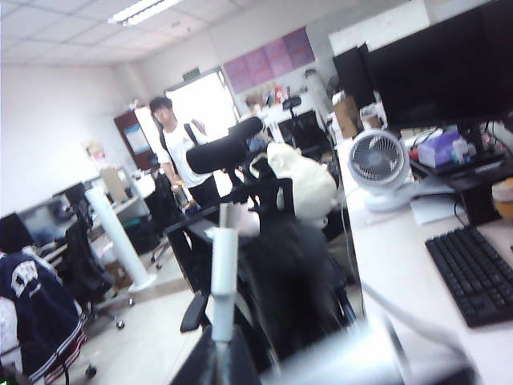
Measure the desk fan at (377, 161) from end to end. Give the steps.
Actual size ≈ 31.5 cm
Edges: (370, 130), (390, 210)
Size in the image = √((390 − 370)² + (210 − 130)²) = 82 px
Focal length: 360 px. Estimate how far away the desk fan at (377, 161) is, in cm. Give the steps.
Distance = focal length × actual size / size in the image = 360 × 31.5 / 82 = 138.3 cm
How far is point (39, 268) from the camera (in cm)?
224.2
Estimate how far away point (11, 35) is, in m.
3.675
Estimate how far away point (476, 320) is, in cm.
71.7
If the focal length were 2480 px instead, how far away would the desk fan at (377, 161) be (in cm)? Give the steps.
Distance = focal length × actual size / size in the image = 2480 × 31.5 / 82 = 952.7 cm
